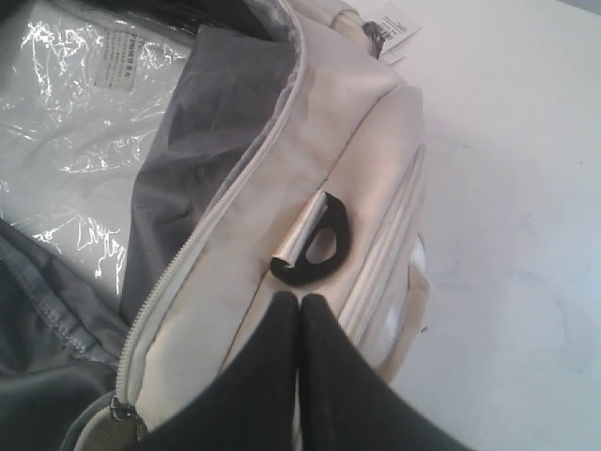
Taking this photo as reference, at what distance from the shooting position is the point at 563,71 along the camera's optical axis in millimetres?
502

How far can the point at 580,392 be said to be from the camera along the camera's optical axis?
36.7cm

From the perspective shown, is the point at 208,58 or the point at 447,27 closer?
the point at 208,58

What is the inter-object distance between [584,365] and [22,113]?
19.22 inches

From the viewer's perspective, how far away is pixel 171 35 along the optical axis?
384mm

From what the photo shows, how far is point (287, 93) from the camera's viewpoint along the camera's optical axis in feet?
0.769

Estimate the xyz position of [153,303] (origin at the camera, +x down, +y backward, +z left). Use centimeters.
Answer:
(4.0, -19.3, 6.1)

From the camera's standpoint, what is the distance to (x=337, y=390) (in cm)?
7.5

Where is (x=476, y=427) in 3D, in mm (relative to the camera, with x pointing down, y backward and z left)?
(166, -352, -133)

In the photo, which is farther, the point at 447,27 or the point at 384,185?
the point at 447,27

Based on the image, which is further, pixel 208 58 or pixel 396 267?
pixel 208 58

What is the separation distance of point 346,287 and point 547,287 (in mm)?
271

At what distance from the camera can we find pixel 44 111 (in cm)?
36.4

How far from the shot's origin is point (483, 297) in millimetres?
394

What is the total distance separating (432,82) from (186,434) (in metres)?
0.481

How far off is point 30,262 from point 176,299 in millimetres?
141

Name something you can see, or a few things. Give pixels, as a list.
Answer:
- black D-ring (315, 246)

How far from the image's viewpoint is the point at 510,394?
14.31 inches
